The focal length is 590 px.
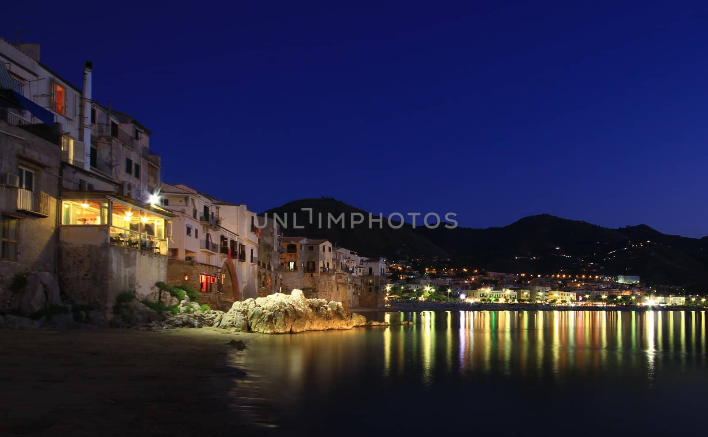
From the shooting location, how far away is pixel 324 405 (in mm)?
16234

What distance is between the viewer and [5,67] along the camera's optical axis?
1096 inches

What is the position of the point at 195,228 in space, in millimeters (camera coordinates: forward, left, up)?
(43438, 11707, -751)

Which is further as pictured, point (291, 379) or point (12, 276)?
point (12, 276)

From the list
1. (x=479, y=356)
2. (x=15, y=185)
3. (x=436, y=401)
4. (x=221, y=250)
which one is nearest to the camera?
(x=436, y=401)

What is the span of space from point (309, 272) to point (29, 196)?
5385 centimetres

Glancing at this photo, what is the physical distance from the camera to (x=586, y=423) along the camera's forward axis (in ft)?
51.3

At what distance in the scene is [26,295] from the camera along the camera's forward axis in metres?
24.0

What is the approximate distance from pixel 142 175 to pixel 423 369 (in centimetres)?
2598

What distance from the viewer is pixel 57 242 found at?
27094 mm

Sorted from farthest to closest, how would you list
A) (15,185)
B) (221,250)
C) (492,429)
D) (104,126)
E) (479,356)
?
(221,250), (104,126), (479,356), (15,185), (492,429)

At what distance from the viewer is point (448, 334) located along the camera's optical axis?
47.4m

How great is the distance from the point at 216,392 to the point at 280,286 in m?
54.5

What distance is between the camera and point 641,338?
4928 cm

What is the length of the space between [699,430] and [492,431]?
5705 millimetres

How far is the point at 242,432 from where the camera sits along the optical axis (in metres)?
11.9

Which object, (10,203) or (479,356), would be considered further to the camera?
(479,356)

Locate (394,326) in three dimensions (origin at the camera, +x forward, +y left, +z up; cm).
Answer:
(5459, -376, -997)

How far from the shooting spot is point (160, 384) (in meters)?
15.2

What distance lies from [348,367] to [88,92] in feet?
74.2

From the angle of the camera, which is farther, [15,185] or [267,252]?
[267,252]

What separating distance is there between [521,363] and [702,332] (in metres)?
45.6

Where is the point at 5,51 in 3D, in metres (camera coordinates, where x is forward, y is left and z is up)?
(28.02, 16.61, 7.96)
